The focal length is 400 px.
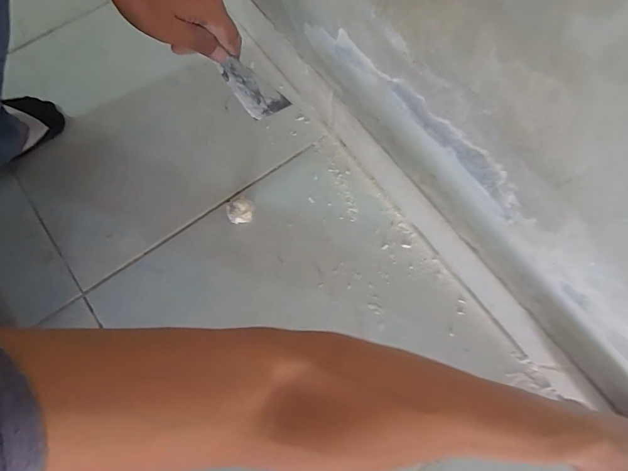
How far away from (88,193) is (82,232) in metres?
0.05

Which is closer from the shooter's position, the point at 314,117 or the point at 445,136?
the point at 445,136

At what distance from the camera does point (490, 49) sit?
0.26 meters

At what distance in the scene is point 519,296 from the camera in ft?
1.34

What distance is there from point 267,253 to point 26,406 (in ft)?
1.21

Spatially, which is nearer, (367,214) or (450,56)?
(450,56)

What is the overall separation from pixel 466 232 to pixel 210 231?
1.036 ft

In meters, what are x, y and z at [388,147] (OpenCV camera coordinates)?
(0.085, -0.100, 0.454)

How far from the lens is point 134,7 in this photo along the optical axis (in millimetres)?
305

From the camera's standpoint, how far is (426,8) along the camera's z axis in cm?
28.3

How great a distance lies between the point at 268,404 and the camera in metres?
0.23

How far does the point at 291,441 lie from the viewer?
237mm

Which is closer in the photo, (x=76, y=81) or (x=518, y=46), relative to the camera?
(x=518, y=46)

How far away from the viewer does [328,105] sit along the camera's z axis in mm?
525

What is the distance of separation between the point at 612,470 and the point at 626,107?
0.27 m

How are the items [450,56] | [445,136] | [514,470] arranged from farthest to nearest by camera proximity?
1. [514,470]
2. [445,136]
3. [450,56]

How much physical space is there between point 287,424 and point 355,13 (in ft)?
1.10

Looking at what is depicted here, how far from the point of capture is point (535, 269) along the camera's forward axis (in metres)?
0.36

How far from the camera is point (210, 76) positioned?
1.972 feet

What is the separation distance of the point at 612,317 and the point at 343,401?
0.23 metres

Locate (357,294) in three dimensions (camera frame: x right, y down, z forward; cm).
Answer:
(5.5, 7.5, 50.6)

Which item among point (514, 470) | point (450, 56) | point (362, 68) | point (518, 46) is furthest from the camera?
point (514, 470)

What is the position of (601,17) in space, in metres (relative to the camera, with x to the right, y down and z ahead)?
(0.140, -0.105, 0.194)
